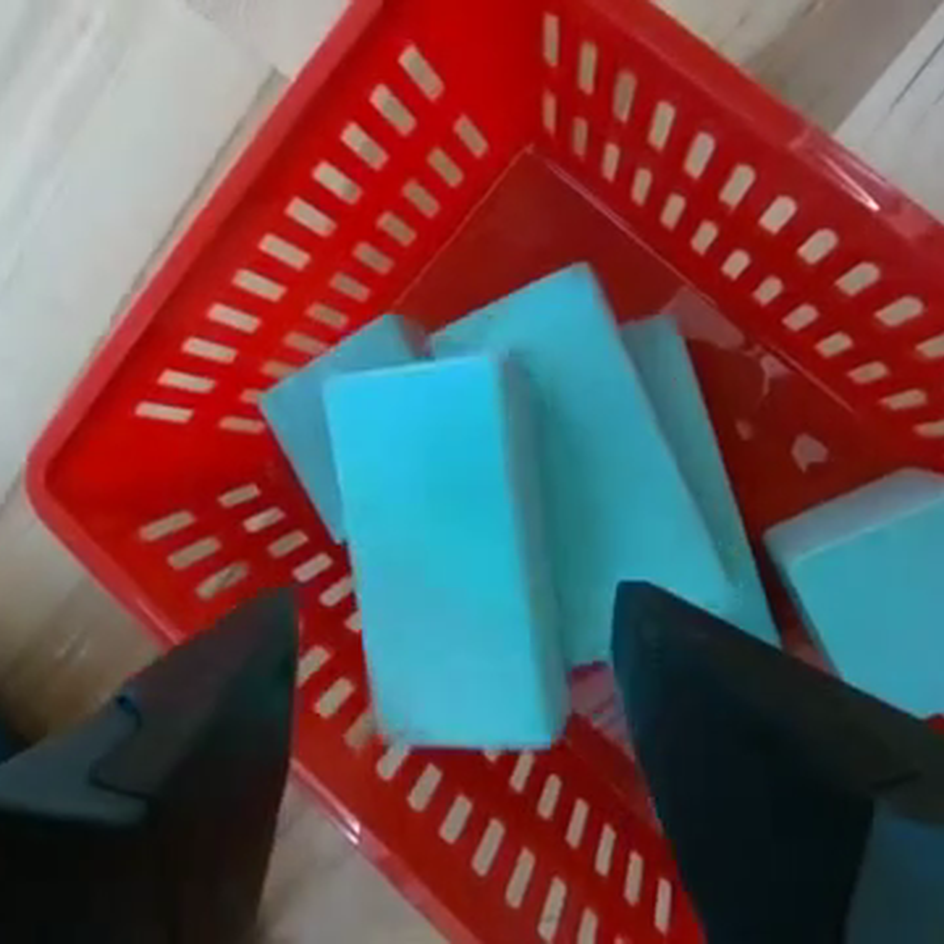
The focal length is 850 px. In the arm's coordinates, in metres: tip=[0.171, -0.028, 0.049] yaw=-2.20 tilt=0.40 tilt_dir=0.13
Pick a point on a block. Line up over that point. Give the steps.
Block: at (431, 423)
Spot straight below the gripper: (479, 615)
Offset right in the picture ≈ -0.006 m
Offset up in the picture ≈ 0.027 m
Picture right, in the arm's axes = (cos(yaw), sin(yaw)) = (cos(-2.20), sin(-2.20)) = (-0.589, -0.808)
Picture up, in the arm's axes = (-sin(yaw), cos(yaw)) = (0.808, -0.589)
Move = offset right × picture right + offset up × picture up = -0.006 × (-0.589, -0.808) + 0.027 × (0.808, -0.589) = (0.025, -0.011) m
New position = tip + move = (0.171, -0.028) + (0.025, -0.011) = (0.196, -0.039) m
Distance to move = √(0.025² + (-0.011)²) = 0.027 m
Lined up to begin with (within 0.02 m)? 0.027 ≥ 0.02, so no
